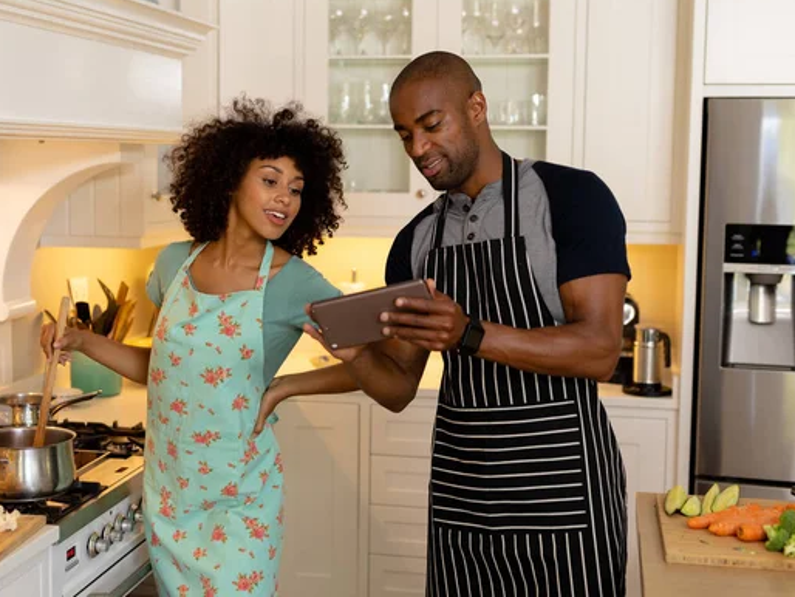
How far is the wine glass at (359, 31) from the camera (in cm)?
369.5
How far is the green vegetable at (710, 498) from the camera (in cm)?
204.5
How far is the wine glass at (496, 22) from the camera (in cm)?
361.1
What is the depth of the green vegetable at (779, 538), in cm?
184.3
